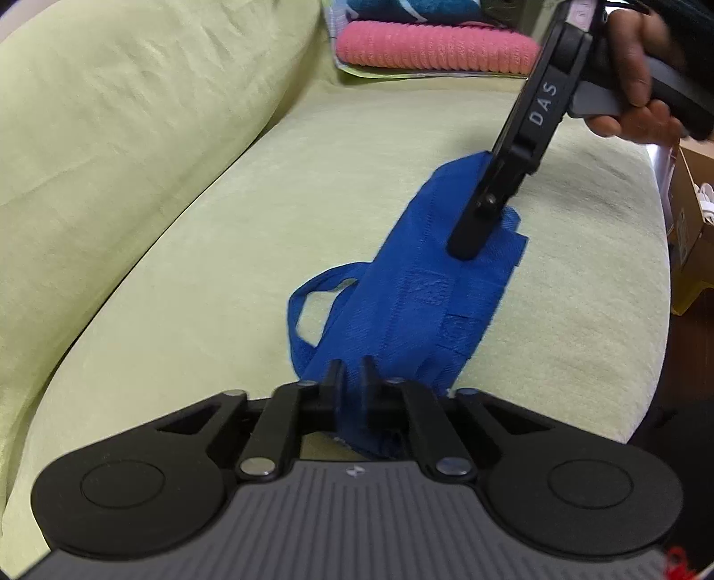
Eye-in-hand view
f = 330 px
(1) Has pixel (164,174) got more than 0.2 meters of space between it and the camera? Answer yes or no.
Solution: Yes.
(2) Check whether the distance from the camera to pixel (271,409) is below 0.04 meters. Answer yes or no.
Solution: No.
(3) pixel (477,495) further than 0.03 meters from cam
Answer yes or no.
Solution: Yes.
